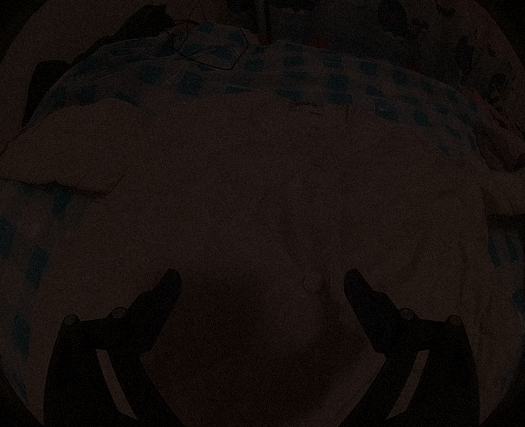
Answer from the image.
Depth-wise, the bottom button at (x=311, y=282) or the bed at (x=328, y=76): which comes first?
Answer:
bottom button
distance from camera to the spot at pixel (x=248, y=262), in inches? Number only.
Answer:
5.9
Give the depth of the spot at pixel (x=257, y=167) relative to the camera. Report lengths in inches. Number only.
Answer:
8.6
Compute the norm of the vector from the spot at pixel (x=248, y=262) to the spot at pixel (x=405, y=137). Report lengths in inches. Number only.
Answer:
13.3
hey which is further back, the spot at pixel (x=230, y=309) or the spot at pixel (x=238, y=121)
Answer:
spot at pixel (x=238, y=121)
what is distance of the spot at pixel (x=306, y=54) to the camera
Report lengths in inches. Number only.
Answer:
17.4
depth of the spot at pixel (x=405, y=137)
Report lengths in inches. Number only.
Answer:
10.8
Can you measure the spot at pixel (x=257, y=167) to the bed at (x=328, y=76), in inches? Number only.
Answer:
14.6
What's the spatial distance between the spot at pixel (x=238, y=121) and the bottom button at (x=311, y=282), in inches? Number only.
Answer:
9.9
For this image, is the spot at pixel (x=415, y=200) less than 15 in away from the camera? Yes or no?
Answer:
Yes
